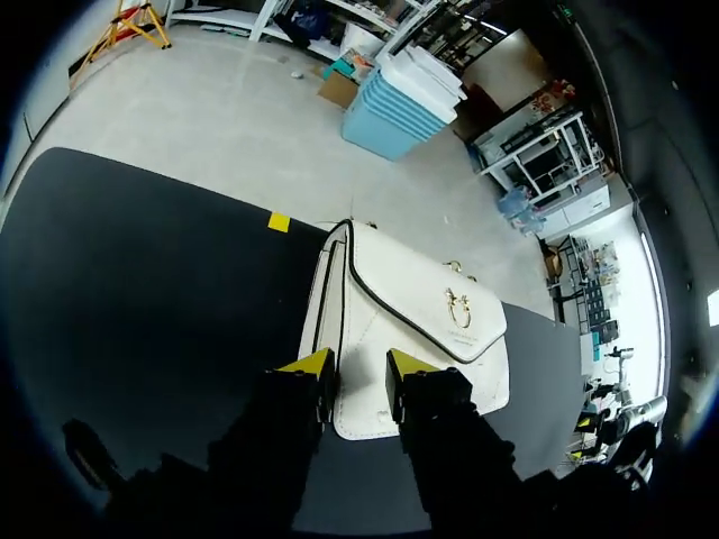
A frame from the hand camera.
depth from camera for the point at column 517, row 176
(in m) around 3.104 m
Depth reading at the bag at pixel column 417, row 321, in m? around 0.139 m
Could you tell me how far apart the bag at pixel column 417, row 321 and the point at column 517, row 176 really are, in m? around 4.222 m
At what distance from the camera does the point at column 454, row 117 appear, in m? around 1.161 m
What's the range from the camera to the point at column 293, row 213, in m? around 1.075 m
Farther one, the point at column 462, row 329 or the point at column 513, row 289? the point at column 513, row 289
